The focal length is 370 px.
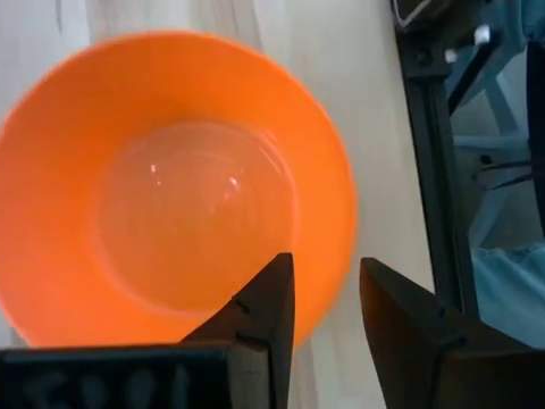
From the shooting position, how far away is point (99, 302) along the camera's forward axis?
148 mm

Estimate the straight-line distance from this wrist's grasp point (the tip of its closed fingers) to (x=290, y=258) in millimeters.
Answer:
14

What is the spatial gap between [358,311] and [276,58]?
0.12 m

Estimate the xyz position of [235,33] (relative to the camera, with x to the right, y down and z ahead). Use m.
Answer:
(-0.016, -0.077, 0.169)

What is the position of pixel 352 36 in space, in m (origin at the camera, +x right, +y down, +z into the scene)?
(0.038, -0.079, 0.172)

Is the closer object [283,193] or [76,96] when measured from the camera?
[76,96]

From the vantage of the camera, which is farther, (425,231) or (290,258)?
(425,231)

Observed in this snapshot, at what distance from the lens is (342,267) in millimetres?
130

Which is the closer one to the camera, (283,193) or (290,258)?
(290,258)

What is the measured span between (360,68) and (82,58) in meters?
0.12

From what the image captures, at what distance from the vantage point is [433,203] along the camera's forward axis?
172mm

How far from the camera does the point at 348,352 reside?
16.9 cm

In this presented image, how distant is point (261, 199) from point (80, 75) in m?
0.08

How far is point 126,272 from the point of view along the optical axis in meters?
0.16

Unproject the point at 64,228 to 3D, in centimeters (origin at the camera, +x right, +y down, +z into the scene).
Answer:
(-8.1, 1.0, 14.8)

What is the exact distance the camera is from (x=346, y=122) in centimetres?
17.1

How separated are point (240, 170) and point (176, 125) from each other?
33mm

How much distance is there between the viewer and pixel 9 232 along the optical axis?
0.427ft

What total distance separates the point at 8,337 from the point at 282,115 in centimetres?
14.6

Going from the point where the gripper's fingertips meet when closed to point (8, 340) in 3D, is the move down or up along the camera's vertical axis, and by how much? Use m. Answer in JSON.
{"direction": "down", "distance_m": 0.036}

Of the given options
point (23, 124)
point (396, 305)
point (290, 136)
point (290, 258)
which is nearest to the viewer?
point (396, 305)

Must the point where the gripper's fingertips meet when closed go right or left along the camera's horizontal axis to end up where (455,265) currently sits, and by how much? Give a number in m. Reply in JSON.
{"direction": "right", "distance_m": 0.072}

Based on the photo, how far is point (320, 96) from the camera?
17.0cm

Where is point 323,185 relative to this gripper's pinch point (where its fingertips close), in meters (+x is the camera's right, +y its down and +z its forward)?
(0.003, -0.028, 0.039)

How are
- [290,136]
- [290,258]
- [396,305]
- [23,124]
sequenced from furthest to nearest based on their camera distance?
[290,136], [23,124], [290,258], [396,305]

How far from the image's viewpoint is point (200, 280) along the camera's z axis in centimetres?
16.1

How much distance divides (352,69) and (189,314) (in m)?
0.13
